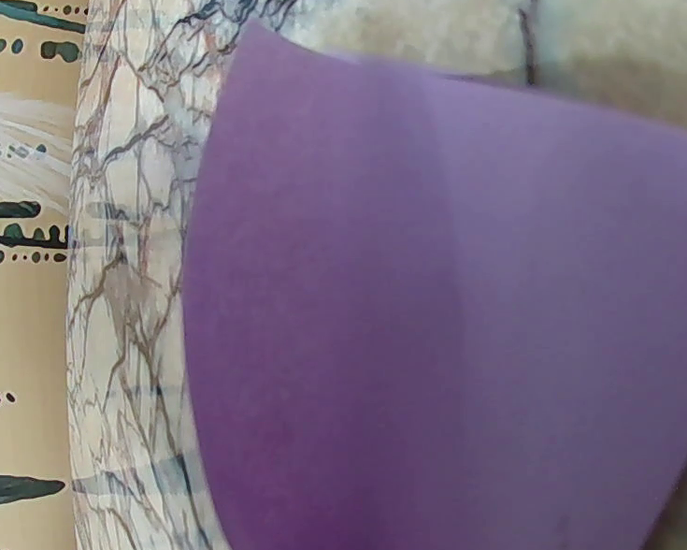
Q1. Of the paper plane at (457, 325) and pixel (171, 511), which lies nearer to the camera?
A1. the paper plane at (457, 325)

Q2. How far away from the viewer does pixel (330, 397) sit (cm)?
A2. 10 cm

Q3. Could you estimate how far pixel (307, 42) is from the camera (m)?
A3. 0.12 m

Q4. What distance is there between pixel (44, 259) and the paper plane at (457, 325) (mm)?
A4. 590 mm

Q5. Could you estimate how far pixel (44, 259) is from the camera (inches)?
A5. 23 in

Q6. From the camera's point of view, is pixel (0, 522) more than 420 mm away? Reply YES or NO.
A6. YES

